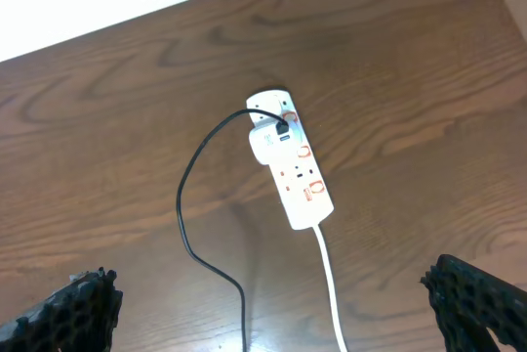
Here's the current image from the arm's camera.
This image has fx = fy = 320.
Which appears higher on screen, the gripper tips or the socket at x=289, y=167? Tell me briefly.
In the 2D image, the socket at x=289, y=167 appears higher than the gripper tips.
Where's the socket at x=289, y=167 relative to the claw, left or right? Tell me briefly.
From what I can see, right.
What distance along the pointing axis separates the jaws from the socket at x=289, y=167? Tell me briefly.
Roughly 34.3 cm.
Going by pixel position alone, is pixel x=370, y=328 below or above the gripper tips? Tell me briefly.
In the image, pixel x=370, y=328 is below the gripper tips.
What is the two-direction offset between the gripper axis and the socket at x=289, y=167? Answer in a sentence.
It's 3.6 cm right and 10.7 cm down in the gripper's frame.
